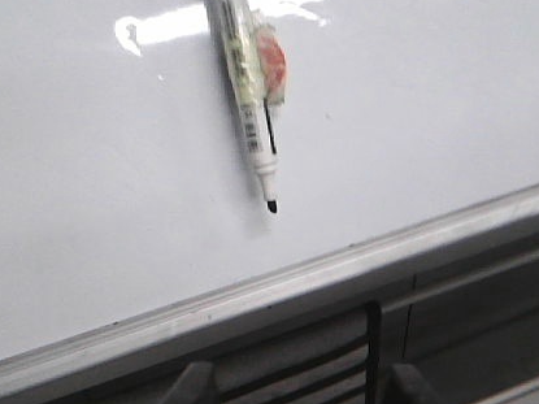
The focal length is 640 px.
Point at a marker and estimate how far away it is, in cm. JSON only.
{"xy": [231, 9], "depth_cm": 29.7}
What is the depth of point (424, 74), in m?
0.36
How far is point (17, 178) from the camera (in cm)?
30.6
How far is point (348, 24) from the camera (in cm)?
33.6
